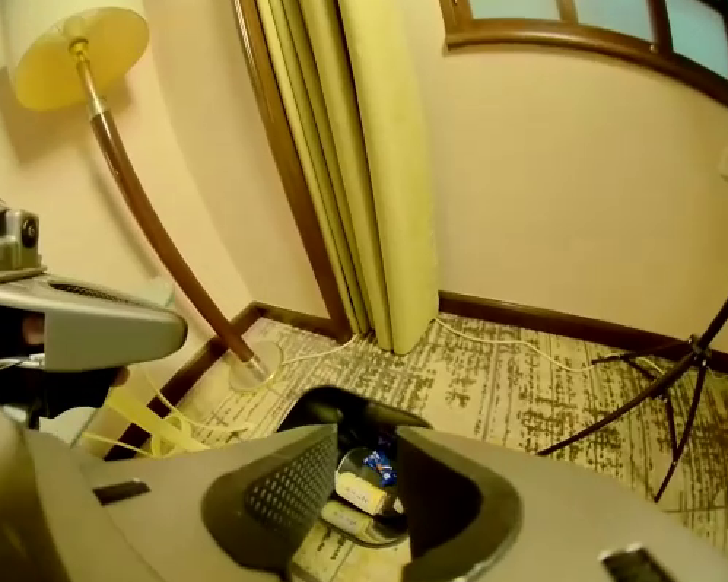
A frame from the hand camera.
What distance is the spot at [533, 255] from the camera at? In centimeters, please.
61.9 cm.
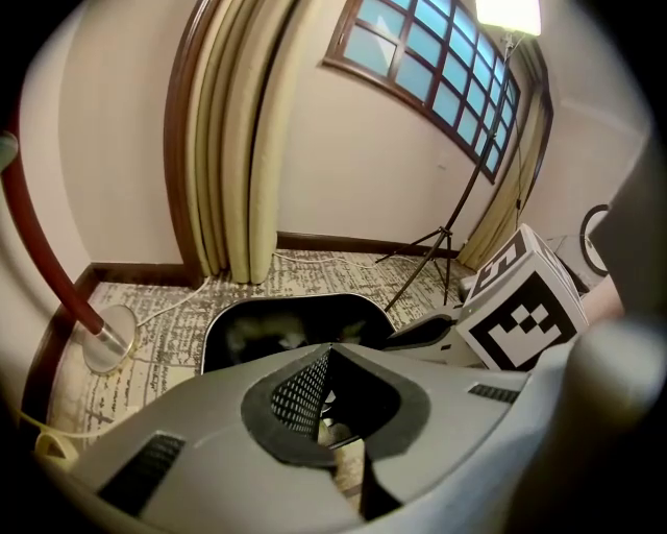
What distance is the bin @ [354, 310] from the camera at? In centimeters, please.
29.6 cm.
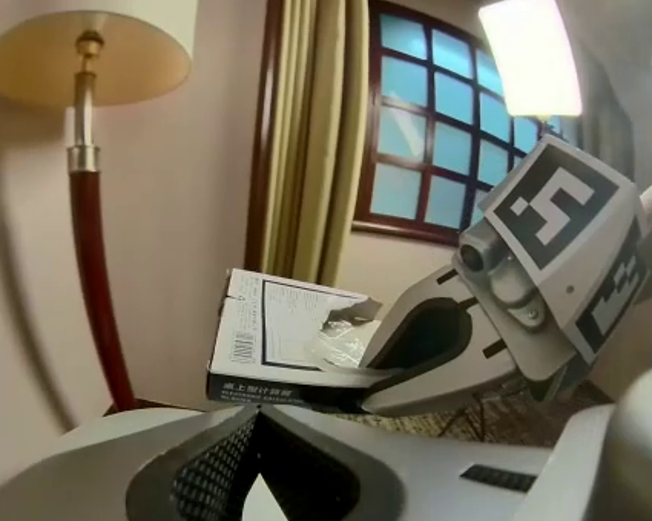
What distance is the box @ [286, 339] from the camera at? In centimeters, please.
16.5 cm.
